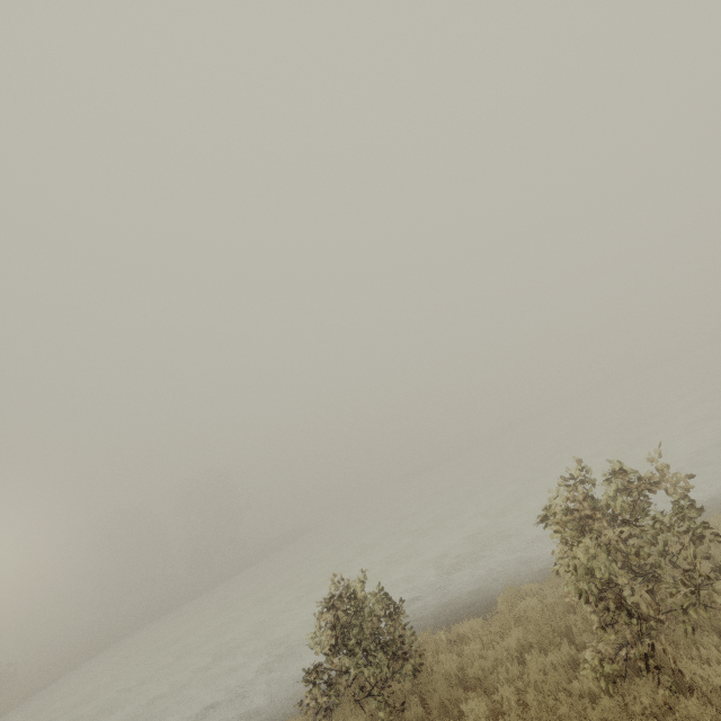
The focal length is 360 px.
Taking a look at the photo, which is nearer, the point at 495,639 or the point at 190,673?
the point at 495,639

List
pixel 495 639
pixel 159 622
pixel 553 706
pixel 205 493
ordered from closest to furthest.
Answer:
pixel 553 706
pixel 495 639
pixel 159 622
pixel 205 493

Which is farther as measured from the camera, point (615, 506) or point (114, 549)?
point (114, 549)

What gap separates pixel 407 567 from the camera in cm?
1681

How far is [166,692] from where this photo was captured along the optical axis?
49.5 ft

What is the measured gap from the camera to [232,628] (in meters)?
20.4

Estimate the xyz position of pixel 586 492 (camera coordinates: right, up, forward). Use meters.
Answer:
(3.92, -2.30, 6.26)

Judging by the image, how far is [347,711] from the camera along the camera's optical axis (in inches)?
283

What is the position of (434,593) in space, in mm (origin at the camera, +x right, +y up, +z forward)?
(2504, -7895, 12234)

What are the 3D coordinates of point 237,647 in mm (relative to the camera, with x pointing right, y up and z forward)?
(-5710, -13272, 16688)

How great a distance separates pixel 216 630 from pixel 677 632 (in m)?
24.1

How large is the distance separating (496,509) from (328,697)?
14960 mm

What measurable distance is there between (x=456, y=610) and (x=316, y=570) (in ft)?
58.8

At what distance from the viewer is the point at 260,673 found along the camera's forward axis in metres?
12.5

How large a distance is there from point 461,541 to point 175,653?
697 inches

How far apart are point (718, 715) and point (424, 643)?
5847 mm

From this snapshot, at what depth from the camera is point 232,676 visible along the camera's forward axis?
1343 cm

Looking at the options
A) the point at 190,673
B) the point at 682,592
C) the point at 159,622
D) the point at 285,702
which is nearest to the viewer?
the point at 682,592

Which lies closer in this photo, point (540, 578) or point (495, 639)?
point (495, 639)

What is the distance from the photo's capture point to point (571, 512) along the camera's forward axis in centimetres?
658

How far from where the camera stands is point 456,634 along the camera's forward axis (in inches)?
323
